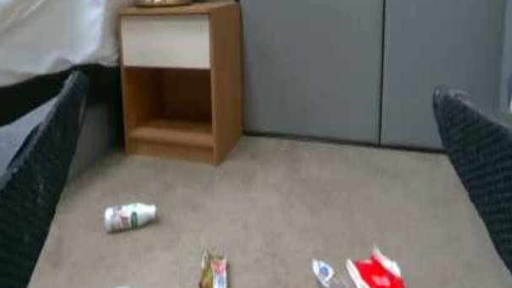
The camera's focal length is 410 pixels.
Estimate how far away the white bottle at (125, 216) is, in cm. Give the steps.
Physical size ≈ 13.3 cm
Opposite edges: (104, 220), (156, 212)
Size in the image = sqrt((156 - 104)^2 + (220 - 212)^2) = 53 px
Distance = focal length * physical size / size in the image = 410 * 13.3 / 53 = 102.9 cm
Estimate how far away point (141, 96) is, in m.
1.612
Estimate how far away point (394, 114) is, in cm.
151.4
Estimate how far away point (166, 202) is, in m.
1.232
